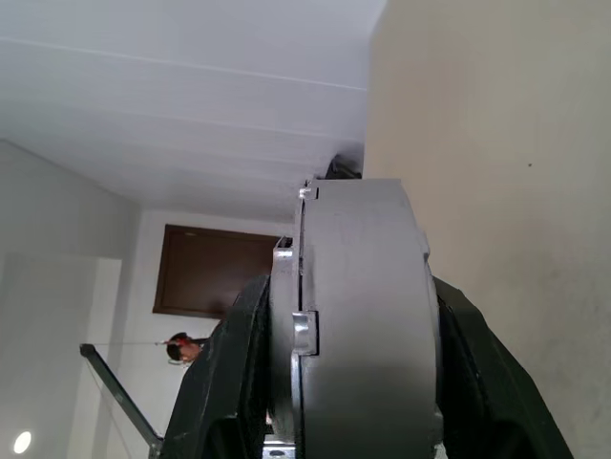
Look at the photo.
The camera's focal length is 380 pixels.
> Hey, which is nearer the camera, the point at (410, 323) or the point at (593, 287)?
point at (410, 323)
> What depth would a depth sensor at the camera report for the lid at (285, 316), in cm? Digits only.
7.5
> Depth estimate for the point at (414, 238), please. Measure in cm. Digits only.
7.6
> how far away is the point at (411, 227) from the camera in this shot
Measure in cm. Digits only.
7.8
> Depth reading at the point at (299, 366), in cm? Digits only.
6.7
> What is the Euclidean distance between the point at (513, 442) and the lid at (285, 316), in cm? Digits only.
4.3
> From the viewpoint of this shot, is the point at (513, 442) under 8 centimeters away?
Yes
